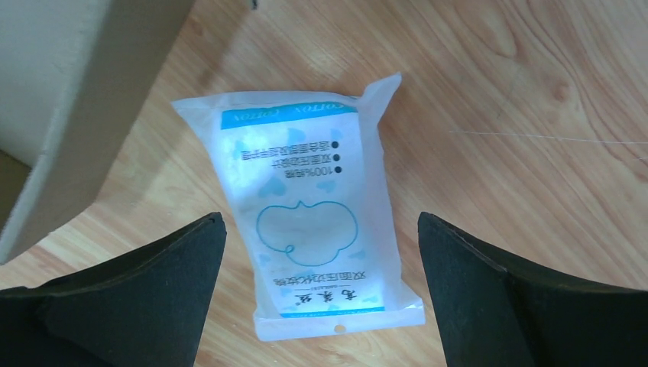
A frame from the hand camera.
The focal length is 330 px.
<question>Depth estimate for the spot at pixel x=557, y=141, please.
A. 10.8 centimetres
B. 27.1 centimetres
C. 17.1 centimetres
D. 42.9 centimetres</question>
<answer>C</answer>
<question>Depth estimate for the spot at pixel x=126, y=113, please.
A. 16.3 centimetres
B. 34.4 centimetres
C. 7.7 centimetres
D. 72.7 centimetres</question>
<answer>A</answer>
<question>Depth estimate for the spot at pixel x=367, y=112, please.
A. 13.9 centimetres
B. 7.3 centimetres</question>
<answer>A</answer>
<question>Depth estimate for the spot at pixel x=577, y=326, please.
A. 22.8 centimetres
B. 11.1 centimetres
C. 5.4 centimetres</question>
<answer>C</answer>
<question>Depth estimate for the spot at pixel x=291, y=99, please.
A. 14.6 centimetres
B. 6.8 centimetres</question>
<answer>A</answer>
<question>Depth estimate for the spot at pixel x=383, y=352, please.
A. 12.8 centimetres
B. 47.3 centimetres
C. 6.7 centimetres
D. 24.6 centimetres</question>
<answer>D</answer>
